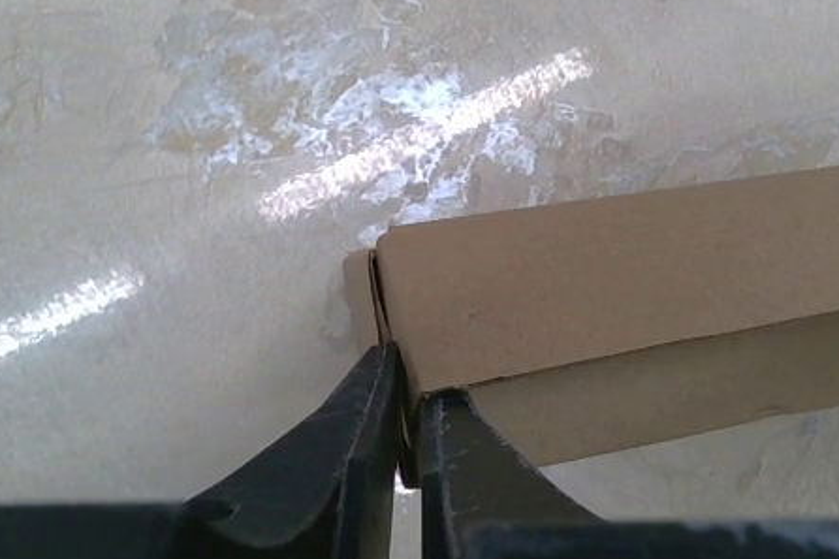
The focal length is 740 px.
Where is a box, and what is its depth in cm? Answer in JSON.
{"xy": [612, 324], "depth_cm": 13.3}
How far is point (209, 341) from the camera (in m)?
0.233
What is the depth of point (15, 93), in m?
0.227
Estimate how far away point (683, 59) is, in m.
0.268
